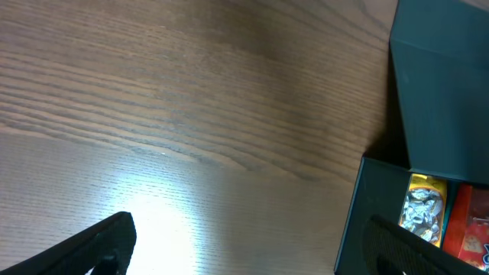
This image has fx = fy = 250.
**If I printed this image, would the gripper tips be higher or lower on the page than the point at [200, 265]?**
The gripper tips are higher in the image.

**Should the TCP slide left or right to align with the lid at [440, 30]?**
The answer is right.

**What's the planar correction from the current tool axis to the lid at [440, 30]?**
The gripper should go 27.7 cm to the right and 5.6 cm up.

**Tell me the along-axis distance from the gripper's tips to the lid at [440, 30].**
The lid at [440, 30] is 31.2 cm ahead.

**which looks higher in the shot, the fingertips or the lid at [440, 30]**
The lid at [440, 30] is higher in the shot.

